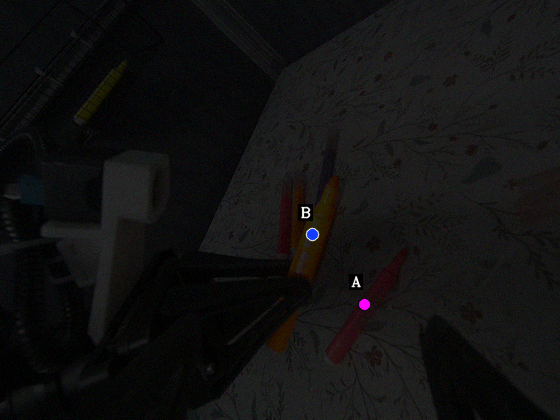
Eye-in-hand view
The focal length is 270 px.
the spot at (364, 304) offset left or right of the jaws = Right: 46 mm
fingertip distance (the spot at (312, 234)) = 72 mm
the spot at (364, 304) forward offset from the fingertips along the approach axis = 108 mm
